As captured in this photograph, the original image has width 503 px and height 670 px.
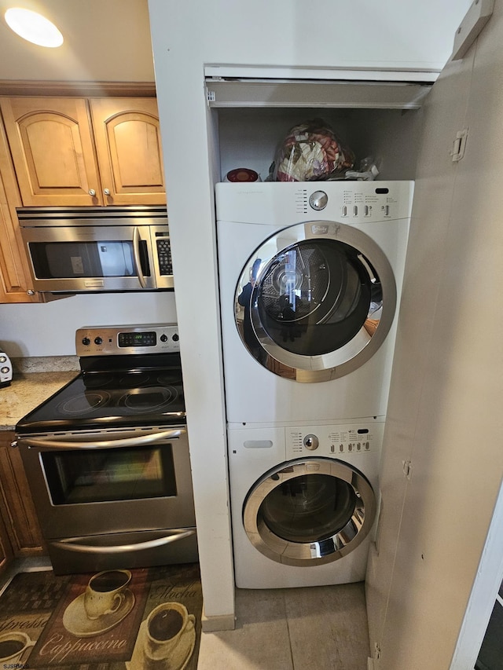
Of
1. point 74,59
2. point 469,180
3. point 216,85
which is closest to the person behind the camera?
point 469,180

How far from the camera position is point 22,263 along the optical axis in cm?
144

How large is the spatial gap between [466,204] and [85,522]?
6.24ft

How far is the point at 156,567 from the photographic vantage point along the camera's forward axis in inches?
61.4

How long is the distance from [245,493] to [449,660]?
74 cm

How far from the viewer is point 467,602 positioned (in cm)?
56

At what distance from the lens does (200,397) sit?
1009 millimetres

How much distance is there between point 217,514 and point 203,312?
77 cm

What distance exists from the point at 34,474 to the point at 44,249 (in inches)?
40.6

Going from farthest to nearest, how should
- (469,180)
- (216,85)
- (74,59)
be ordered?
1. (74,59)
2. (216,85)
3. (469,180)

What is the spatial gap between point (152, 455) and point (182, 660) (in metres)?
0.79

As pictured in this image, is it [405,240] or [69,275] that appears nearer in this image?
[405,240]

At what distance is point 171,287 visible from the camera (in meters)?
1.46

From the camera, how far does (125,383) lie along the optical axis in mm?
1688

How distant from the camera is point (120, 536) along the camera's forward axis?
4.79 ft

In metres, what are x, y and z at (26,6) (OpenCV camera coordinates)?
(-0.70, -1.02, 0.93)

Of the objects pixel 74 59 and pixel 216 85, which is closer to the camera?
pixel 216 85

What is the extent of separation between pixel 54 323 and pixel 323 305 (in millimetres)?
1654

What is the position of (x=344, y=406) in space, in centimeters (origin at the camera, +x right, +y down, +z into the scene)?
(36, 28, 115)

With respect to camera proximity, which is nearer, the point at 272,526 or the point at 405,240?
the point at 405,240

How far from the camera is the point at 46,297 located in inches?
60.5

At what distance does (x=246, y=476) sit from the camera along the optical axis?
119 cm

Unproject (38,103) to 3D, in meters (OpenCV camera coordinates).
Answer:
(-0.92, -1.01, 1.29)
